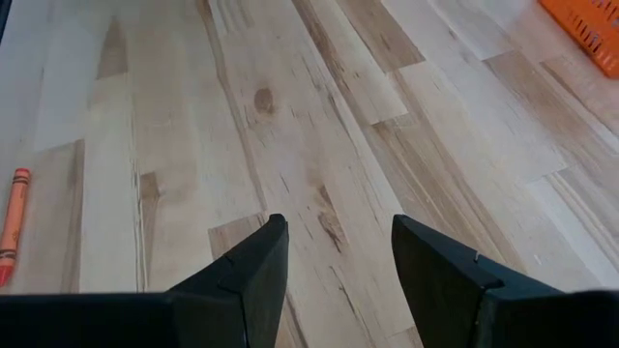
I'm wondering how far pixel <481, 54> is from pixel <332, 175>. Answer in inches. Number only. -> 7.3
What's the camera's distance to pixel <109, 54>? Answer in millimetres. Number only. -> 319
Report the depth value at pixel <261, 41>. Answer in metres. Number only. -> 0.315
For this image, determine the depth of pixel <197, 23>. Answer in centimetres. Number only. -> 33.6
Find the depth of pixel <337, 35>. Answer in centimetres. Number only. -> 31.3
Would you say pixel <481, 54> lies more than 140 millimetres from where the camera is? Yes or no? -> yes
